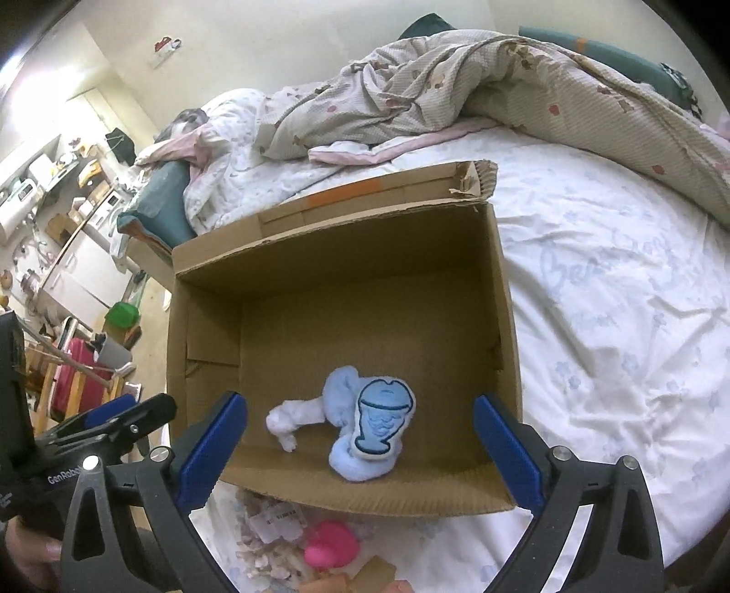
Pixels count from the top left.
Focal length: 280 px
distance camera the pink toy at (331, 545)
Give it in inches. Return JSON.
Answer: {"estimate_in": 6.9}
distance camera the surface at (539, 324)
Give it in inches. Return JSON.
Answer: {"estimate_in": 9.5}
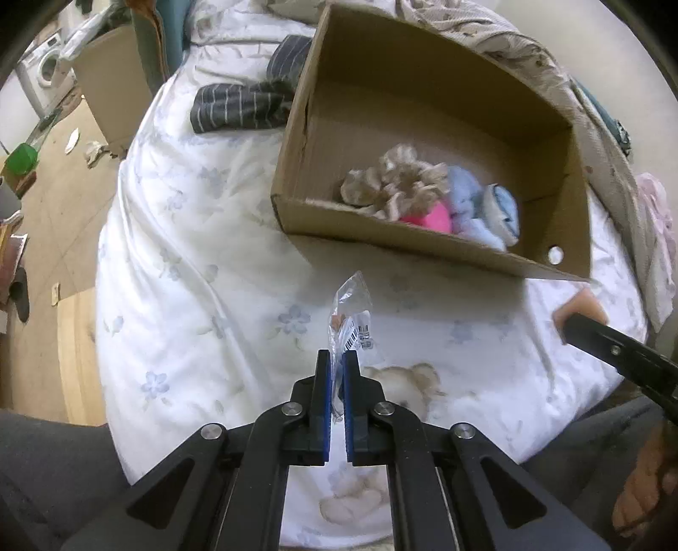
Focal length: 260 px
distance camera the white floral sheet at (190, 254)
Give it in inches. Return JSON.
Answer: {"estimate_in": 7.1}
distance camera the beige ruffled cloth at (393, 182)
Give it in inches. Return JSON.
Answer: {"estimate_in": 7.0}
